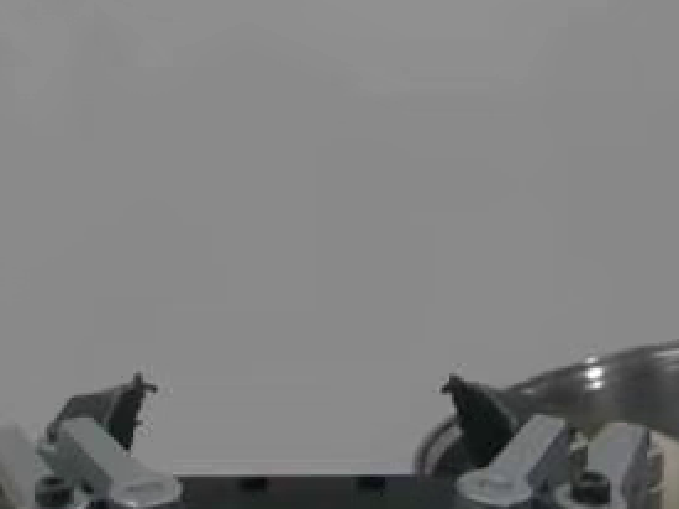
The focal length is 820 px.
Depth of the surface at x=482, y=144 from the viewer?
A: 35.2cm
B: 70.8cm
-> B
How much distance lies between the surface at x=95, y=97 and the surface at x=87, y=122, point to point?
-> 2.0cm
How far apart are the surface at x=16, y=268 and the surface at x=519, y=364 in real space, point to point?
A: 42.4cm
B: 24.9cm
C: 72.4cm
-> A
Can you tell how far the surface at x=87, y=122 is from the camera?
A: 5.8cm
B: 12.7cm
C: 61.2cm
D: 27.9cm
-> C
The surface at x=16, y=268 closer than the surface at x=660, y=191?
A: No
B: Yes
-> B
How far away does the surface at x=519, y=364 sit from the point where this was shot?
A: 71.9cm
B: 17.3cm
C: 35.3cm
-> A
